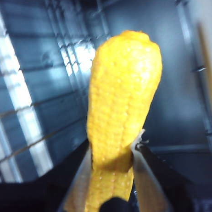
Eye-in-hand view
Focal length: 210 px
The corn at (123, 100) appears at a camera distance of 10.7 centimeters.
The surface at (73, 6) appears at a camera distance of 27.4 centimeters.
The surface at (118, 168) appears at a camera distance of 12.1 centimeters.
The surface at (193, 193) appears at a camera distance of 6.8 centimeters.
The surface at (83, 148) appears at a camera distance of 11.7 centimeters.
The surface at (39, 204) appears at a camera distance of 7.2 centimeters.
